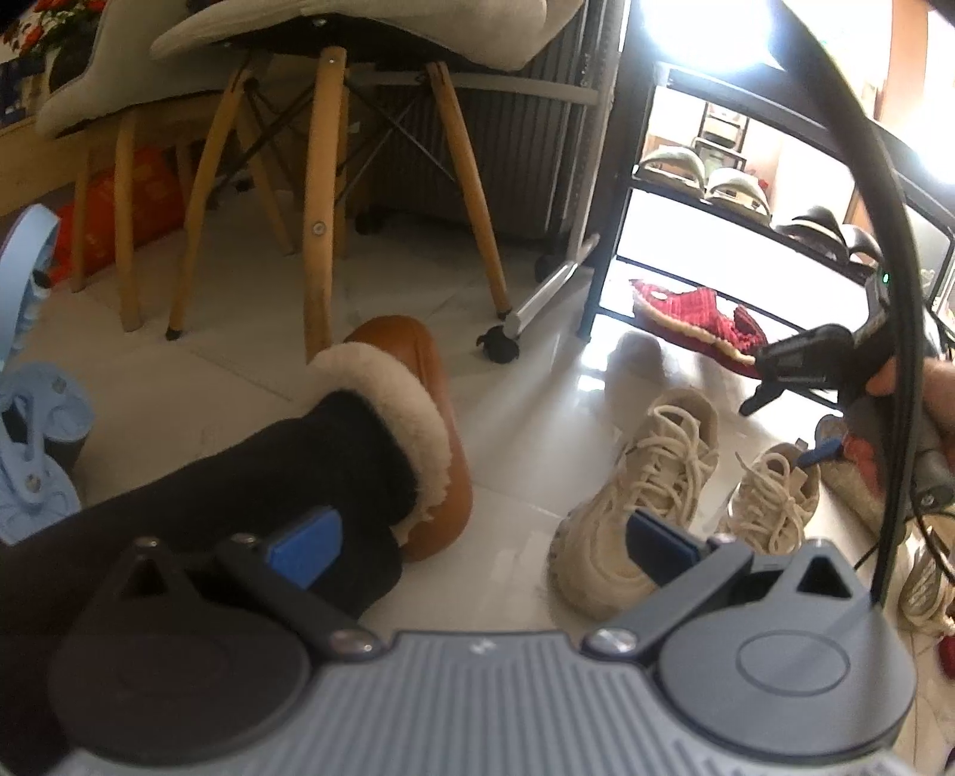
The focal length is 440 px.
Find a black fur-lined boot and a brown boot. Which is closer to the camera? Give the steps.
Black fur-lined boot: pixel (298, 466), depth ≈ 25.0 cm
Brown boot: pixel (418, 418), depth ≈ 33.3 cm
Compare the depths: 25.0 < 33.3
Closer to the camera: black fur-lined boot
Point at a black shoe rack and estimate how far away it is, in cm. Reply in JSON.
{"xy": [621, 179], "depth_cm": 50.3}
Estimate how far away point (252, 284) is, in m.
0.681
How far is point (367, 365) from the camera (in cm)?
33.7
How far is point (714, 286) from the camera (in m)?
0.989
